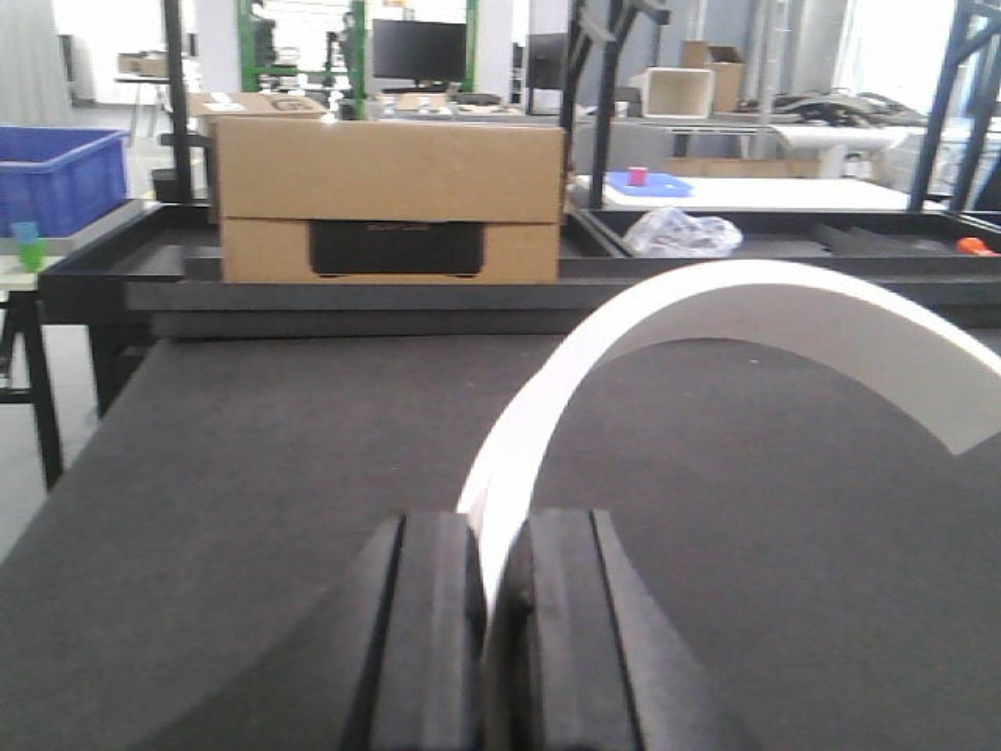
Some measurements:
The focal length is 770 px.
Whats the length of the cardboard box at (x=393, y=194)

~0.456 m

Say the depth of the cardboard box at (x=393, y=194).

~1.041 m

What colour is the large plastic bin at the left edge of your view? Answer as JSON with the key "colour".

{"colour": "blue"}

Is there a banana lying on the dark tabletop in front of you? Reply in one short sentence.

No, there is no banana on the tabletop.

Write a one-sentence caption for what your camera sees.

A gripper holds a curved white strip above a dark tabletop in a cluttered workshop.

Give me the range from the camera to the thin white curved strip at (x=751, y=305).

~0.166 m

